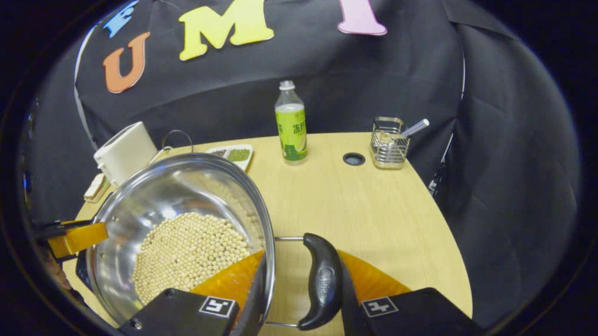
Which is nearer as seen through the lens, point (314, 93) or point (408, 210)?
point (408, 210)

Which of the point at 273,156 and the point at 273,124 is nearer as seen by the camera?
the point at 273,156

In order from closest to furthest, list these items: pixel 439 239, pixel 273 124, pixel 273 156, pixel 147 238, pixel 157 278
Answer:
pixel 157 278, pixel 147 238, pixel 439 239, pixel 273 156, pixel 273 124

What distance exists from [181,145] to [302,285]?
2.602ft

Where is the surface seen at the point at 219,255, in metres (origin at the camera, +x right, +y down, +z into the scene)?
(-0.089, 0.108, 0.175)

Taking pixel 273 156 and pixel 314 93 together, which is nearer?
pixel 273 156

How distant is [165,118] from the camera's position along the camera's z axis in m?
0.638

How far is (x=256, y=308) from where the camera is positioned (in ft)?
0.214

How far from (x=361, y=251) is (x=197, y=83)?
2.522ft

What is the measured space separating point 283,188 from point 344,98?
0.449 metres

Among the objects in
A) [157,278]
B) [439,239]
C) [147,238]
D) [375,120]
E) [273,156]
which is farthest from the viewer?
[273,156]

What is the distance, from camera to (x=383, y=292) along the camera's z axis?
6.9cm

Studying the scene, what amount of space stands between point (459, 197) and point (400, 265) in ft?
2.192

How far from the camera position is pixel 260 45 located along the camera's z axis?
50.9 centimetres

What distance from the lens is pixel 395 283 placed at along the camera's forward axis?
76 mm

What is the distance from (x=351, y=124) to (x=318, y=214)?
484 mm

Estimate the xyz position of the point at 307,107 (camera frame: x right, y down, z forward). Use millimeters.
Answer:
(30, -249, 652)

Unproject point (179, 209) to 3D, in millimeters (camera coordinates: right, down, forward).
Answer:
(-170, 63, 224)

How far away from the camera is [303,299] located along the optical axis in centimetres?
19.6

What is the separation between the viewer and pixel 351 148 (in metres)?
0.501

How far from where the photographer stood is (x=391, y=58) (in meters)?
0.505

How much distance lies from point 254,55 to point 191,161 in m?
0.540

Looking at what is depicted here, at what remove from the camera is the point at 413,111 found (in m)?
0.618
